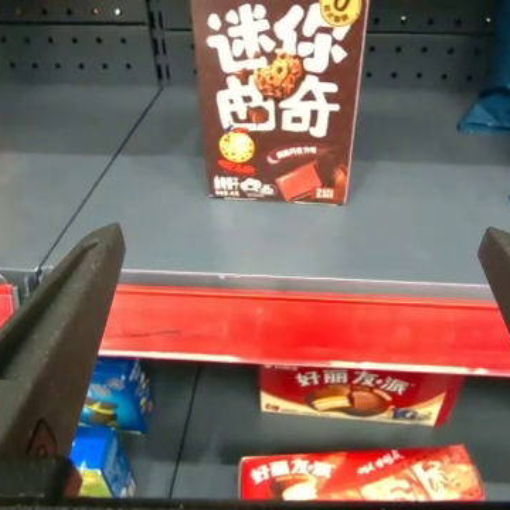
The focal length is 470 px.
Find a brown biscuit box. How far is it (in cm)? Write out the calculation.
Position in the image: (279, 47)
Edges: (200, 102), (356, 102)
Apparent size = 356 - 200 = 156 px
Physical size: about 9.1 cm
Depth = focal length * physical size / apparent size = 470 * 9.1 / 156 = 27.4 cm
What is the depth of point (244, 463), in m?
0.50
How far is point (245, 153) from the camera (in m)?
0.29
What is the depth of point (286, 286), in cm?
25.8
